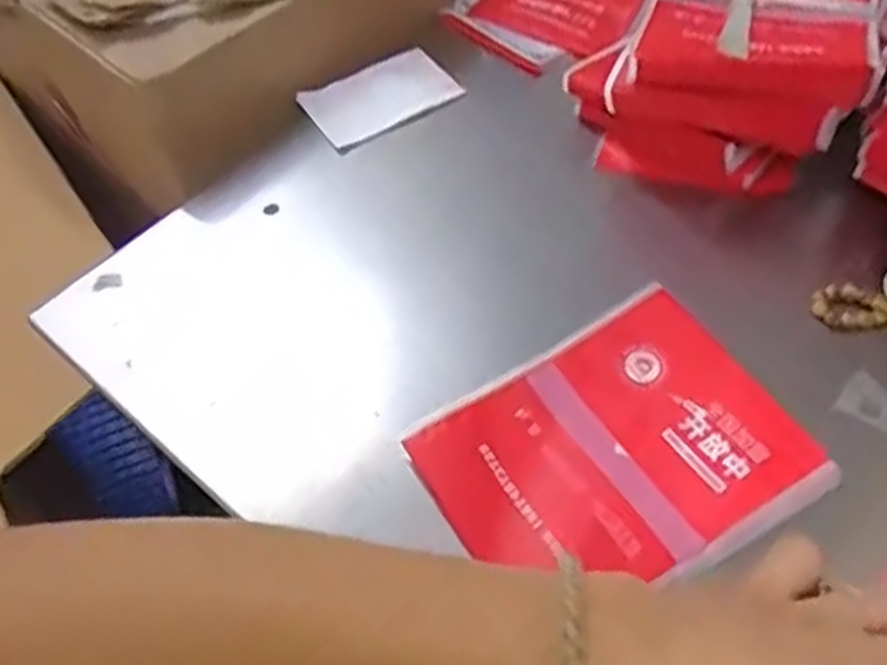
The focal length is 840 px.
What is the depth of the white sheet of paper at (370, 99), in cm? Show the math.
Endpoints: (315, 125), (440, 66)
Actual size ≈ 9.3 cm
Size in the image = √((440 − 315)² + (125 − 66)²) = 138 px
Distance = focal length × actual size / size in the image = 840 × 9.3 / 138 = 56.6 cm
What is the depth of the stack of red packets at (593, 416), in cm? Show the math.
Endpoints: (471, 555), (758, 382)
Actual size ≈ 15.4 cm
Size in the image = √((758 − 471)² + (555 − 382)²) = 335 px
Distance = focal length × actual size / size in the image = 840 × 15.4 / 335 = 38.6 cm
